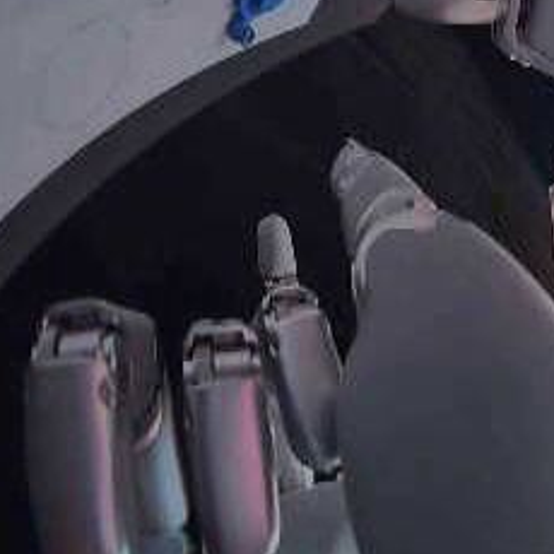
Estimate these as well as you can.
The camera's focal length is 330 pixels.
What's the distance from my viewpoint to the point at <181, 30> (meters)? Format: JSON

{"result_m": 0.215}

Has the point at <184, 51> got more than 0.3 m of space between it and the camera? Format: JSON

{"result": false}

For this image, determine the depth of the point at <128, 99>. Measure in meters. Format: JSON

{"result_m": 0.224}

